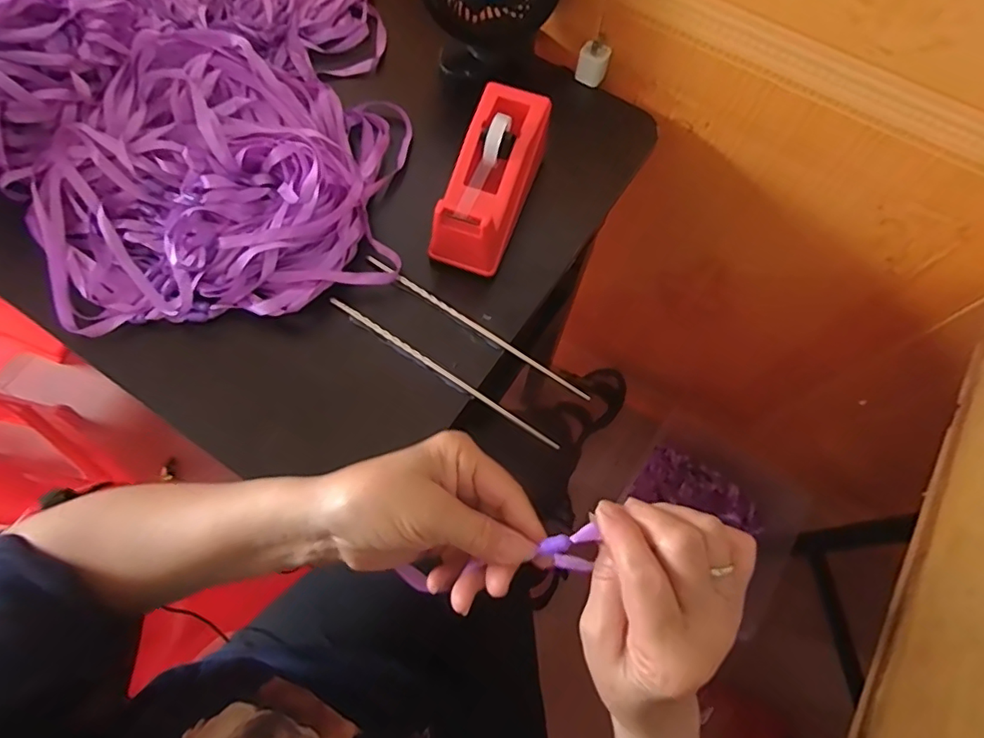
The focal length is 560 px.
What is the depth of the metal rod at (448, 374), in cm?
45.1
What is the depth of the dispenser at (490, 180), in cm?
47.7
